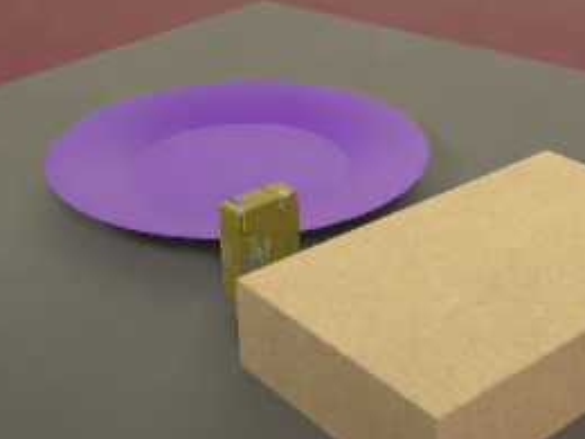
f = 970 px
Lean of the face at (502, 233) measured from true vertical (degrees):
90
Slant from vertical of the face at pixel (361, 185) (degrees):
75
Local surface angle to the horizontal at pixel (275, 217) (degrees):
90
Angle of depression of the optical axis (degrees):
28
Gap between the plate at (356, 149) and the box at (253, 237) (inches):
0.2
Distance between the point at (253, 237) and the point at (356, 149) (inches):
7.1
